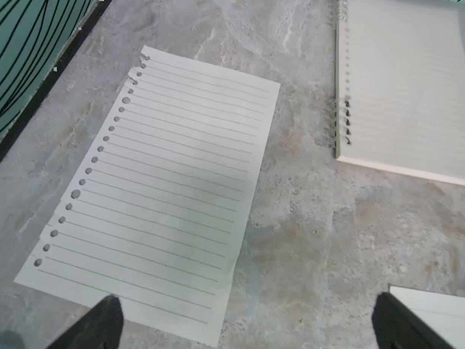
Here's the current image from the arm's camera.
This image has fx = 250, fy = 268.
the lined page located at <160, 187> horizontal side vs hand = Left
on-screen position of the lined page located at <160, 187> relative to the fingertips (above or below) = Above
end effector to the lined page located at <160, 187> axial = 114 mm
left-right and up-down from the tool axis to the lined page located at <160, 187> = 71 mm left and 27 mm down
